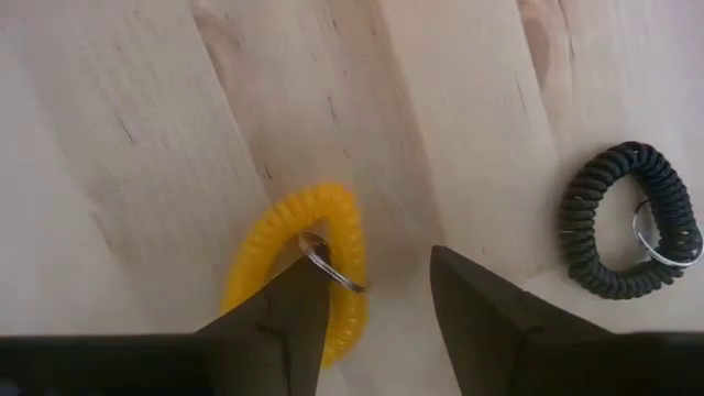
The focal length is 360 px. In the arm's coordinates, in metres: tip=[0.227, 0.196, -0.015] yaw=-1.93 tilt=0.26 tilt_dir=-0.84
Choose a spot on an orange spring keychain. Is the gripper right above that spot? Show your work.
Orange spring keychain: at (348, 244)
Where the gripper would land: (380, 256)
Offset right in the image ≈ -0.012 m
Offset up in the image ≈ 0.008 m
Image right, in the arm's axes = (cos(yaw), sin(yaw)) = (cos(-1.93), sin(-1.93)) = (-0.352, -0.936)
Image up, in the arm's axes = (-sin(yaw), cos(yaw)) = (0.936, -0.352)
Move = offset right · image right + offset up · image up = -0.012 · (-0.352, -0.936) + 0.008 · (0.936, -0.352) = (0.012, 0.008) m
New position = tip + move = (0.227, 0.196) + (0.012, 0.008) = (0.239, 0.204) m
Distance to move = √(0.012² + 0.008²) = 0.014 m
Lined up (within 0.02 m)? 0.014 < 0.02, so yes
